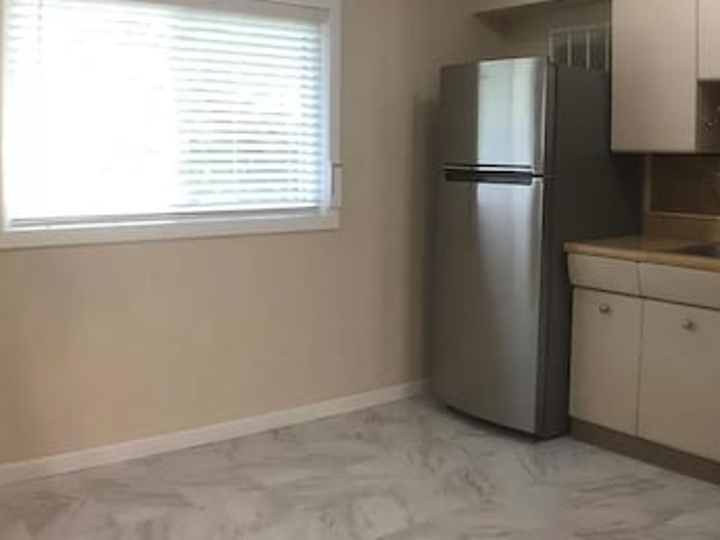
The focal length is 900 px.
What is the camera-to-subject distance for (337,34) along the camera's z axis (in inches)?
162

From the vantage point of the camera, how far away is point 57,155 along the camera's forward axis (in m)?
3.53

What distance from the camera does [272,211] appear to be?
4080 millimetres

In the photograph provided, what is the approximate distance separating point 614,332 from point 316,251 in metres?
1.40

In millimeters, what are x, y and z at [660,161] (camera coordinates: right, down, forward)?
(1395, -504, 4054)

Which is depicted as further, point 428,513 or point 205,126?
point 205,126

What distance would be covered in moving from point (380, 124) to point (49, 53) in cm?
152

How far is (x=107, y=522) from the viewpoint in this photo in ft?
10.3

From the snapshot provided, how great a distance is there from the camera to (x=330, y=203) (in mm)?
4199

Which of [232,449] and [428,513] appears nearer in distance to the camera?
[428,513]

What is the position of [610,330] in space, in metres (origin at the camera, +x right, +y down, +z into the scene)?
(1.04, 0.25, 3.68)

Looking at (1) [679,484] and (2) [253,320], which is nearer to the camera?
(1) [679,484]

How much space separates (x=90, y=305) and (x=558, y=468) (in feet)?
6.41

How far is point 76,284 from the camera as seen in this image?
3.60m

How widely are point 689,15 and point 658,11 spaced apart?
0.15 m

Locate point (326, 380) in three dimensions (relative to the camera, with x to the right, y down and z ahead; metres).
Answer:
(-0.15, 0.52, 4.29)

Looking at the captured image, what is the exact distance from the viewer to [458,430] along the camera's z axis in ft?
13.4

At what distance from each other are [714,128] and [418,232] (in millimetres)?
1546

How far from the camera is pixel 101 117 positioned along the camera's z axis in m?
3.59

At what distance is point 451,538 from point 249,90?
6.83 ft

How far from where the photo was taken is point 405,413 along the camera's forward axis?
14.2ft
